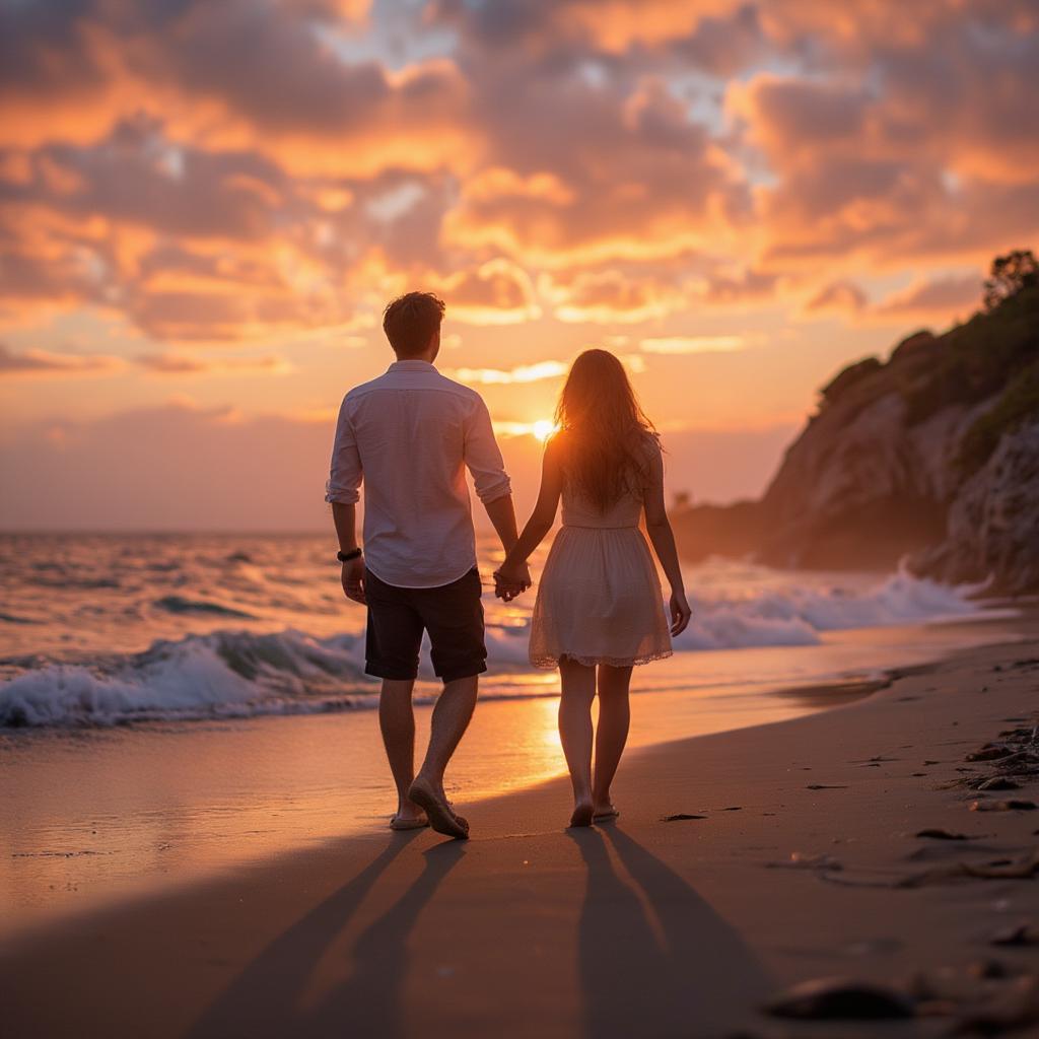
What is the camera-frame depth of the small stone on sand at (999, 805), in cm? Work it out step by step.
Edges: (969, 806), (1038, 805)
Physical size across the view ≈ 24.7 cm
Size in the image = √((1038 - 969)² + (806 - 805)²) = 69 px
Focal length ≈ 1200 px
Distance = focal length × physical size / size in the image = 1200 × 24.7 / 69 = 429.6 cm
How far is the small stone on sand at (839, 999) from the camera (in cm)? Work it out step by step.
Edges: (763, 1008), (915, 1008)
Physical size across the view ≈ 30.7 cm
Size in the image = 915 - 763 = 152 px
Distance = focal length × physical size / size in the image = 1200 × 30.7 / 152 = 242.4 cm
